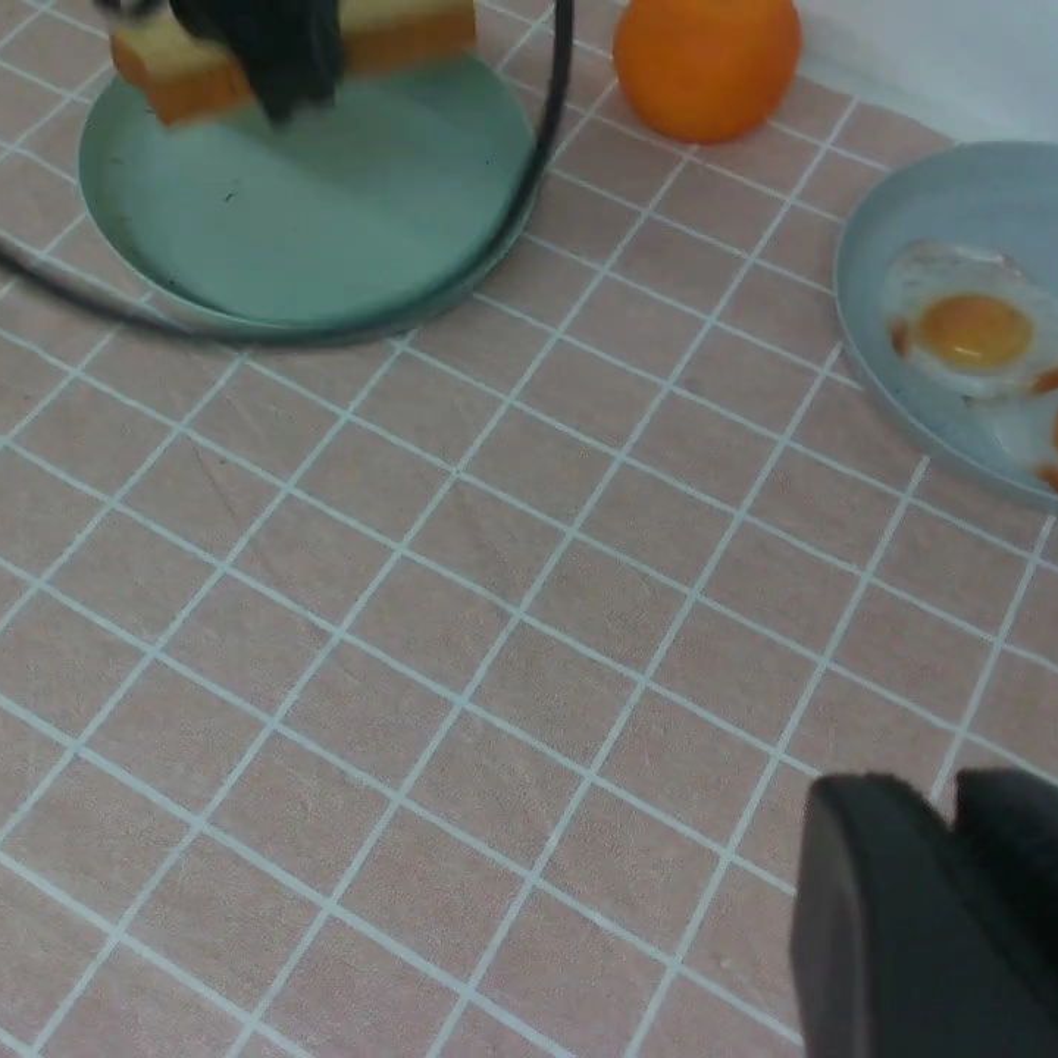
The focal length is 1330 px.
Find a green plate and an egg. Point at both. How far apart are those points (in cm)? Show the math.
Green plate: at (304, 225), depth ~ 55.5 cm
Egg: at (985, 332), depth ~ 52.1 cm
Gap across the image ~ 27.2 cm
Depth gap = 55.5 - 52.1 = 3.4 cm
Distance = sqrt(gap across the image**2 + depth gap**2) = sqrt(27.2**2 + 3.4**2) = 27.4 cm
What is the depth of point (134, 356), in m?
0.52
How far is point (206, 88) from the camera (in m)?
0.47
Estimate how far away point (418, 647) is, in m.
0.45
